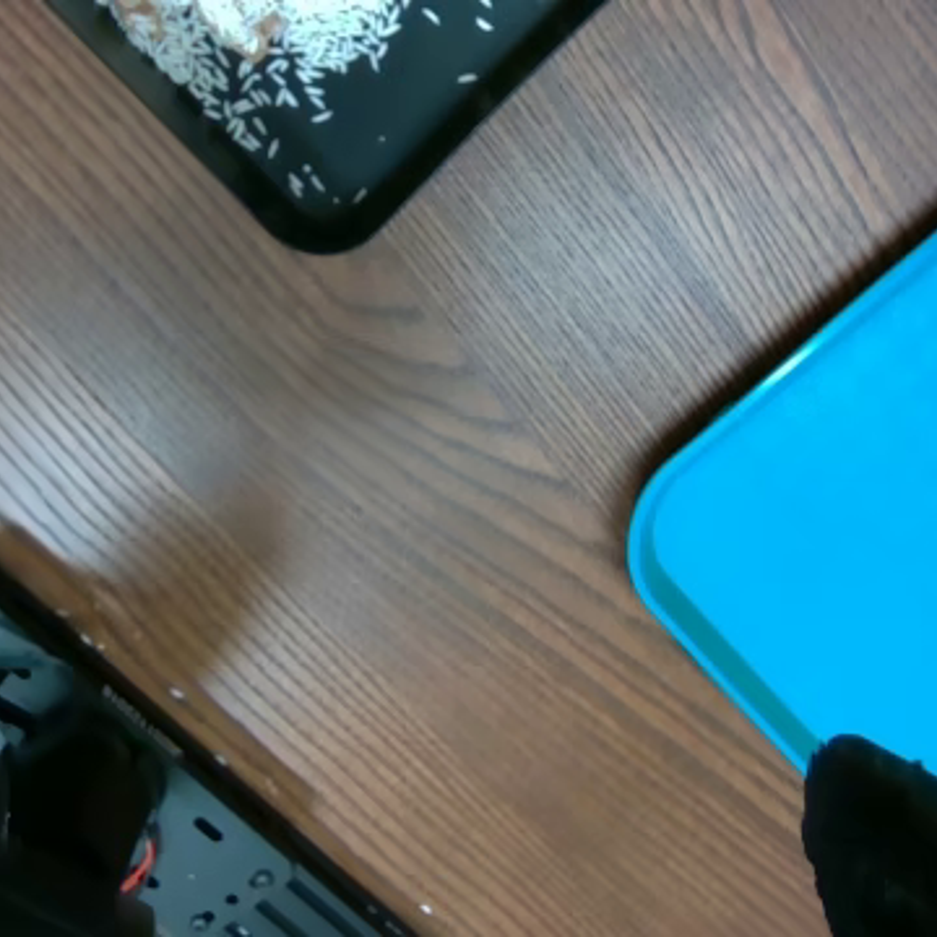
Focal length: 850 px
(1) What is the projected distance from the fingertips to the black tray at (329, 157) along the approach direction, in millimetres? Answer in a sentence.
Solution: In the pointing direction, the distance still to close between the jaws and the black tray at (329, 157) is 249 mm.
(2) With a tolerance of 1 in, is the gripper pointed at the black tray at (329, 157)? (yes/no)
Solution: no
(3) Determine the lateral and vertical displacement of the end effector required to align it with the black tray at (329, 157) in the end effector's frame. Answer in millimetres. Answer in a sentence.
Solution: The in-plane displacement from the gripper axis to the black tray at (329, 157) amounts to 29 mm to the left and 40 mm up.
